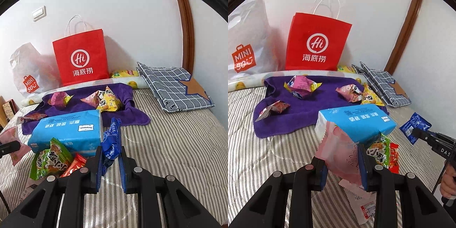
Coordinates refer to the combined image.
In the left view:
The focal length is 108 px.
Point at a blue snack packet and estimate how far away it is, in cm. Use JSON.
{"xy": [112, 138], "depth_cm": 10.7}
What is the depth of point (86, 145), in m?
0.178
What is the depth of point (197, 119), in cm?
24.8
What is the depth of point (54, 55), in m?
0.453
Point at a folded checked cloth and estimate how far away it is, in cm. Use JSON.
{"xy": [173, 88], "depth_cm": 34.5}
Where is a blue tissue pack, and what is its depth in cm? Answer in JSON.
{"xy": [70, 131], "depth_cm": 18.1}
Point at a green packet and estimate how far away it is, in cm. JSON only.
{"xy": [50, 159], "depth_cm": 14.1}
